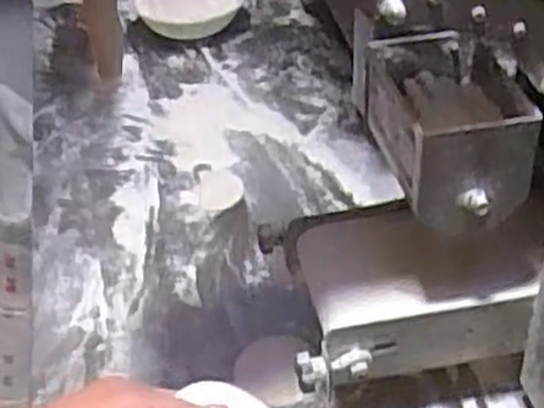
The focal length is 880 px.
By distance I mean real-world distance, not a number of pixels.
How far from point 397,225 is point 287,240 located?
0.323ft

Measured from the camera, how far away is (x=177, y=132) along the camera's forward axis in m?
1.070

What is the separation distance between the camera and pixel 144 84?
3.725 ft

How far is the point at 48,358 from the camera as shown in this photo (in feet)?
2.774

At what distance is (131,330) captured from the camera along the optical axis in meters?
0.839

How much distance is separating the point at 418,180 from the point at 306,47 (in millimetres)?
631

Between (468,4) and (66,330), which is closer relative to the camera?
(468,4)

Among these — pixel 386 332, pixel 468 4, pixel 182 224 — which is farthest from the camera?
pixel 182 224

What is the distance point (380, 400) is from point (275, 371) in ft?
0.318

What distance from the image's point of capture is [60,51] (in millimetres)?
1286

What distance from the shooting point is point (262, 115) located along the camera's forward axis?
1.103 m

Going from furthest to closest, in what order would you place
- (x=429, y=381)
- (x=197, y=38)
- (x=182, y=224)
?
(x=197, y=38) > (x=182, y=224) > (x=429, y=381)

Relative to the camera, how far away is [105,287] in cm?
87.6

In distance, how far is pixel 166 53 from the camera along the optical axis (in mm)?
1200

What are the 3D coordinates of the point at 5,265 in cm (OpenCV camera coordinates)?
(-43.9, 10.1, 145.2)

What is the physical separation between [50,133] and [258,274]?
36.6 cm

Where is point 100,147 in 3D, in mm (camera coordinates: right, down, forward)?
(-205, -68, 1054)

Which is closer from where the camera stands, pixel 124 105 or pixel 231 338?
pixel 231 338

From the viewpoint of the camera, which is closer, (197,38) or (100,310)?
(100,310)

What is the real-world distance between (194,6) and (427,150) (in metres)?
0.688

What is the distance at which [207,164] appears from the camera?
1.023 m

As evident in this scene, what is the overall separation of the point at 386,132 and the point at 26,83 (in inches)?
40.50

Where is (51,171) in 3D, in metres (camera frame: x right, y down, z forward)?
(-0.256, -0.038, 1.024)
